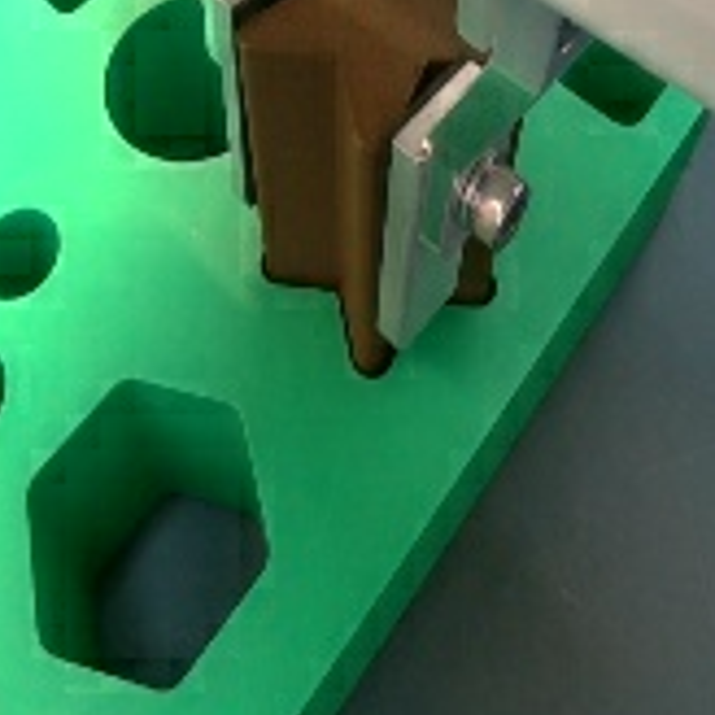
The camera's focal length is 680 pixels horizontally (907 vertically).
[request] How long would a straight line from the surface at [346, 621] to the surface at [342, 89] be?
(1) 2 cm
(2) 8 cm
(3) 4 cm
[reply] 2
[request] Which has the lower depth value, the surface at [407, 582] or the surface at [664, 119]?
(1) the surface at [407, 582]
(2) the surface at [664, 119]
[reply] 1
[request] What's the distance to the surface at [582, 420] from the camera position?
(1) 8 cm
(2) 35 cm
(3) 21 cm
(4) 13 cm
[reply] 3
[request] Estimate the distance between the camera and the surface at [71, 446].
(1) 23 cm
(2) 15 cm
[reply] 2
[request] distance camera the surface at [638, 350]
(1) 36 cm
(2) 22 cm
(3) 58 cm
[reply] 2
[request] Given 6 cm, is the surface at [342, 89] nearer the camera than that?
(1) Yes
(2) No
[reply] 2
